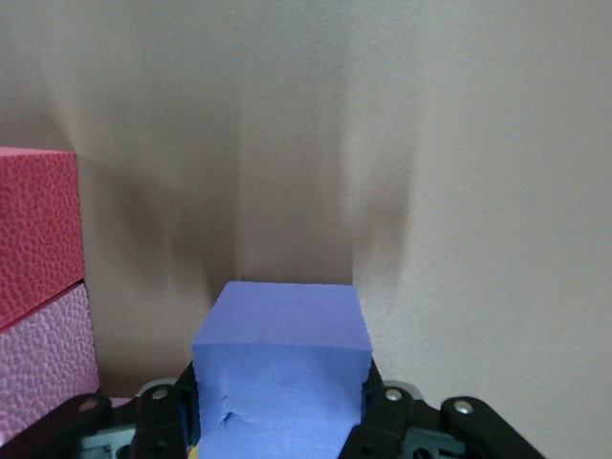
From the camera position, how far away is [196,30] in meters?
0.152

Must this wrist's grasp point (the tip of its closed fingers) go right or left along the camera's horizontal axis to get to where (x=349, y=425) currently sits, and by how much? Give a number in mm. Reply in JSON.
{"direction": "right", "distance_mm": 24}

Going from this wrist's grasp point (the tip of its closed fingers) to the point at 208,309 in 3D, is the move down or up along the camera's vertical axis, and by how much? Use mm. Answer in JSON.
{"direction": "up", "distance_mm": 25}

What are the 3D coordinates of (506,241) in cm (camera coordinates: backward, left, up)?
(-17.2, -9.2, -0.4)

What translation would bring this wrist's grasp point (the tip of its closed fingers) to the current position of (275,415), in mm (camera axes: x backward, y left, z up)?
(40, 1, 1)

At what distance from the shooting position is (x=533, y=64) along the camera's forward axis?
0.503 feet

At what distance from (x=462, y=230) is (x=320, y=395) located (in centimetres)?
9.9

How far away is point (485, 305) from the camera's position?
0.589 feet

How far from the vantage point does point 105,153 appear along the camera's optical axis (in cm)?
16.4

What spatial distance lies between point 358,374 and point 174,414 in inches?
2.24

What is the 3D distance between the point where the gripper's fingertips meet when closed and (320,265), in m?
0.051

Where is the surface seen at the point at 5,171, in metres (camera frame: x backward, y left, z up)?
(-0.127, 0.105, 0.021)

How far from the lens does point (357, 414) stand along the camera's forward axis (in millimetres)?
125

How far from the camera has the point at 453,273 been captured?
0.176 meters

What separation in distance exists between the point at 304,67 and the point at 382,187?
6.1 centimetres

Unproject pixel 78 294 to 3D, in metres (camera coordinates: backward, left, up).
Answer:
(-0.174, 0.109, -0.029)

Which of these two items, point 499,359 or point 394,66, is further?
point 499,359

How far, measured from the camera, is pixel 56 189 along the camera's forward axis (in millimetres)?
154

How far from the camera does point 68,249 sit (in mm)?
164

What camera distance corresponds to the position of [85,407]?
104mm

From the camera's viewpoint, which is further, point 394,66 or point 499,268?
point 499,268

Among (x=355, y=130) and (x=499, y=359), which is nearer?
(x=355, y=130)

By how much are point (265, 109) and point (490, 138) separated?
9.8 centimetres

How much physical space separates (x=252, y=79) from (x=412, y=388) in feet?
0.497
